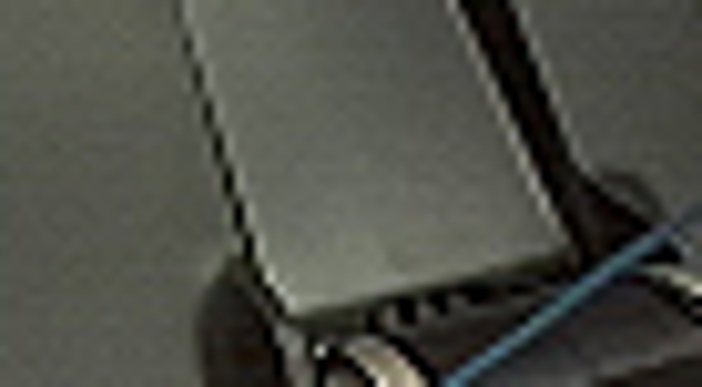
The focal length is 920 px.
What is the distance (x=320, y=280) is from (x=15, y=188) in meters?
0.162

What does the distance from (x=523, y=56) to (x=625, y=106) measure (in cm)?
6.4

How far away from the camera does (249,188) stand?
1.600ft

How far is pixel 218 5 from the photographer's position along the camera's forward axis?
515mm

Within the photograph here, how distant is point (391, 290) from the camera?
1.631ft

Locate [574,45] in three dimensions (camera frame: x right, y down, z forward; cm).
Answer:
(12.6, -8.6, 55.5)

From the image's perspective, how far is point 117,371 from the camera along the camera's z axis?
0.415 metres

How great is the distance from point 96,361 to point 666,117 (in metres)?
0.351

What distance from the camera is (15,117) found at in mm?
430

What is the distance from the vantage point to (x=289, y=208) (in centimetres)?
49.2

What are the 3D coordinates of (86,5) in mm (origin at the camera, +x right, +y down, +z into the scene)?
(-136, -97, 456)

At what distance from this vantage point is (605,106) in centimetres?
55.1

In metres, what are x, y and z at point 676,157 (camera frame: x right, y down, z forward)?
(0.181, -0.021, 0.559)

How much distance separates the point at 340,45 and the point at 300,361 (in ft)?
0.688

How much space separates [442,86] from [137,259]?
0.707 ft

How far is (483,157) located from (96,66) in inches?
8.92

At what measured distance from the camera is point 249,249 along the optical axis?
467mm

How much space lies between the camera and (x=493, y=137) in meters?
0.551
